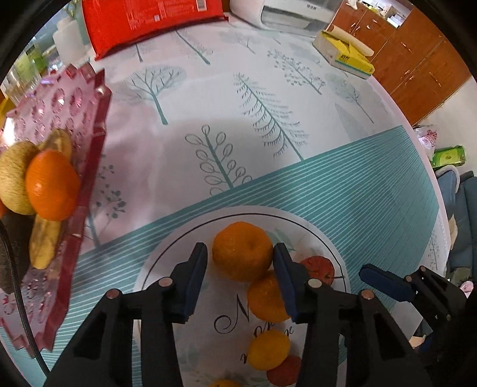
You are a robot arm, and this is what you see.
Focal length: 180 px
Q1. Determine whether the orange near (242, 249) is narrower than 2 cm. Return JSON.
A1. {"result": false}

